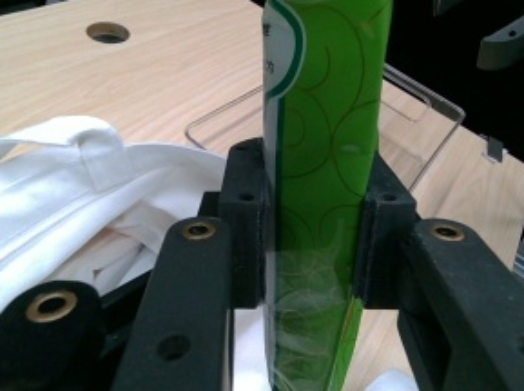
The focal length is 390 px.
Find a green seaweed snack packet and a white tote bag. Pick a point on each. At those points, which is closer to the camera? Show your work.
Green seaweed snack packet: at (329, 4), depth ~ 6.8 cm
White tote bag: at (64, 210), depth ~ 22.5 cm
Compare the depths: 6.8 < 22.5
Closer: green seaweed snack packet
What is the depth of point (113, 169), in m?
0.23
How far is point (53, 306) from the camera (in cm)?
6.1
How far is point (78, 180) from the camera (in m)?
0.23
